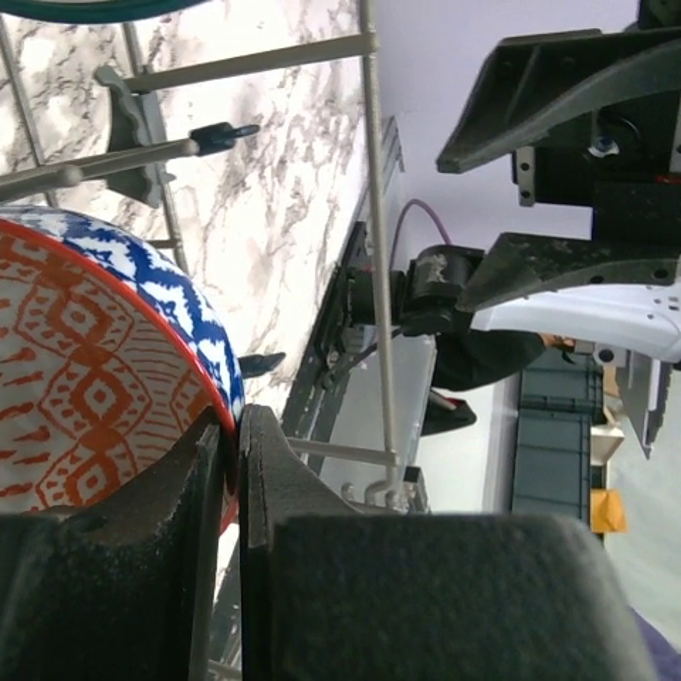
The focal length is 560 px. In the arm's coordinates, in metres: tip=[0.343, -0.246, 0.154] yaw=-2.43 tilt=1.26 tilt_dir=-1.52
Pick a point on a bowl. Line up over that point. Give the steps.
Bowl: pixel (34, 348)
Spot straight below the gripper: (141, 410)
Gap right in the image ≈ -0.012 m
Gap up in the image ≈ 0.018 m
Image right, in the arm's axes = (cos(yaw), sin(yaw)) = (cos(-2.43), sin(-2.43)) = (-0.757, -0.653)
Image up, in the arm's axes = (-sin(yaw), cos(yaw)) = (0.653, -0.757)
Move = gap right · image right + gap up · image up = -0.012 · (-0.757, -0.653) + 0.018 · (0.653, -0.757) = (0.021, -0.006) m
Target = tip + move = (0.343, -0.246) + (0.021, -0.006) = (0.364, -0.252) m
Length of the move = √(0.021² + (-0.006)²) = 0.022 m
Lined up to begin with (within 0.02 m)? 0.022 ≥ 0.02, so no
